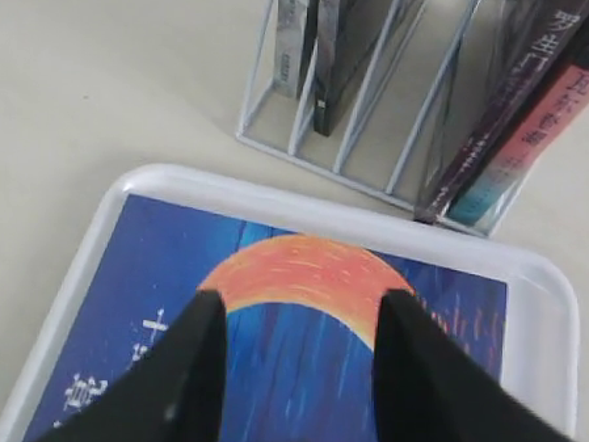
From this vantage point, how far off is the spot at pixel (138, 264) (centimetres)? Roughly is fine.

approximately 35 centimetres

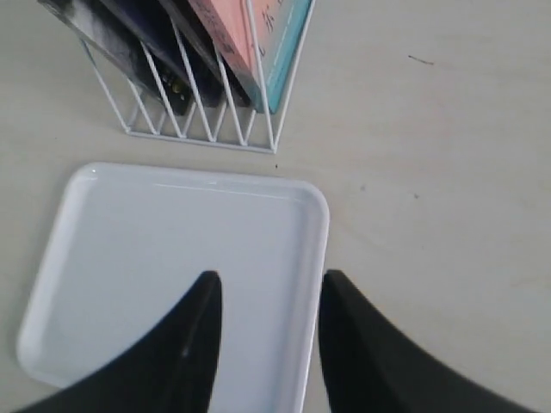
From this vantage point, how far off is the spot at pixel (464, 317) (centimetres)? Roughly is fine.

approximately 29 centimetres

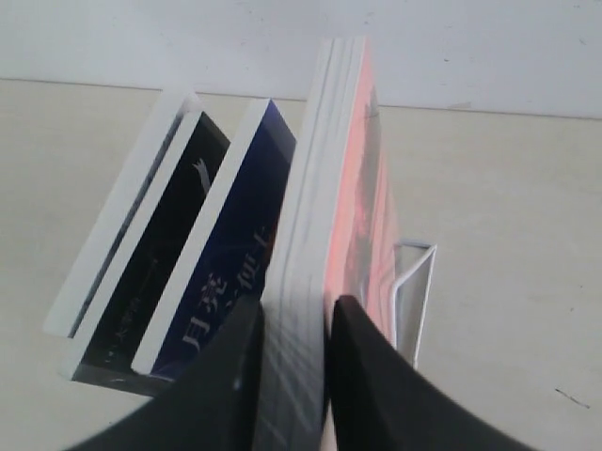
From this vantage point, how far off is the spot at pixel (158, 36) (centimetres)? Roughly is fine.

approximately 50 centimetres

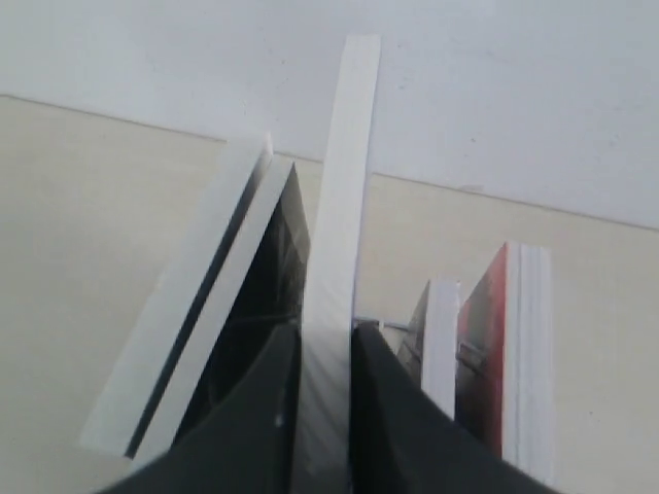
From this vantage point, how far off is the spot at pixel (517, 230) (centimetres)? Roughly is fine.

approximately 45 centimetres

